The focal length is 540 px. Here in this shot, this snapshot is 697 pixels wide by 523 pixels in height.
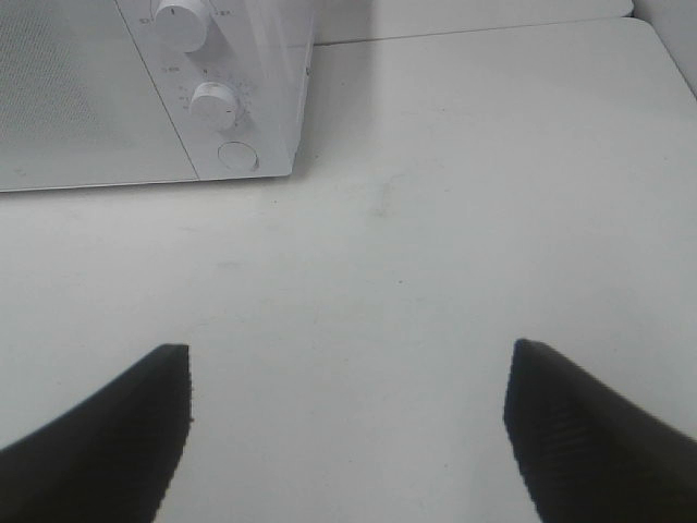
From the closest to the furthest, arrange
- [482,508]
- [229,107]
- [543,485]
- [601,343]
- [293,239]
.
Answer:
[543,485], [482,508], [601,343], [229,107], [293,239]

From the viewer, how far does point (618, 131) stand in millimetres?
542

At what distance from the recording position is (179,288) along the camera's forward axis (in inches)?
18.87

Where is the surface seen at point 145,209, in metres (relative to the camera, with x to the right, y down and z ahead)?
(-0.202, -0.030, 0.543)

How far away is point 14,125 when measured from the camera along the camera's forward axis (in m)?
0.488

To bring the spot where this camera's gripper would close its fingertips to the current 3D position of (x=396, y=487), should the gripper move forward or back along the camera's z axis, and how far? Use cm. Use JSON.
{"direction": "forward", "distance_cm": 23.8}

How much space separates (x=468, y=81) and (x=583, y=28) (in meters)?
0.165

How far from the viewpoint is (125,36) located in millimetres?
415

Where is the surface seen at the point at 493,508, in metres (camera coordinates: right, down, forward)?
(0.091, 0.169, 0.345)

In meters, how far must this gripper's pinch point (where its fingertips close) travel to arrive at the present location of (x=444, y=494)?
0.275

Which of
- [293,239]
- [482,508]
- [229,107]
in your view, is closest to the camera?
[482,508]

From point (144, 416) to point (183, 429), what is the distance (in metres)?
0.024

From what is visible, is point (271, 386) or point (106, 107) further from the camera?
point (106, 107)

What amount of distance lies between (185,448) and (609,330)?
1.060ft

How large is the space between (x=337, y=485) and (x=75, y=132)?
14.79 inches

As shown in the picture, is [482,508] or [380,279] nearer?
[482,508]

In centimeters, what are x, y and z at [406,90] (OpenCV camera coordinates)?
(6.6, -16.9, 61.6)

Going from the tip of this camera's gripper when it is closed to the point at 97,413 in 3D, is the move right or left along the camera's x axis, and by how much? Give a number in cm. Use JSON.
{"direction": "left", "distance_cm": 4.0}

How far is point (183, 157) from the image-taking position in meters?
0.512

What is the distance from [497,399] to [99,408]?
0.344m

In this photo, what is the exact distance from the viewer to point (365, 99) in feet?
2.015

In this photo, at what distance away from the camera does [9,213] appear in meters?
0.560

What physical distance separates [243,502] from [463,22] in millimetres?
593

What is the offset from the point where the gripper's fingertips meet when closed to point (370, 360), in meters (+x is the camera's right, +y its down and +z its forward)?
(0.017, 0.060, 0.296)

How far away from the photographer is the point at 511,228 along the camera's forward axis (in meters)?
0.480

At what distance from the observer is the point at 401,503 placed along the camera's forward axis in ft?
1.157

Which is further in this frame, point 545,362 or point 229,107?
point 229,107
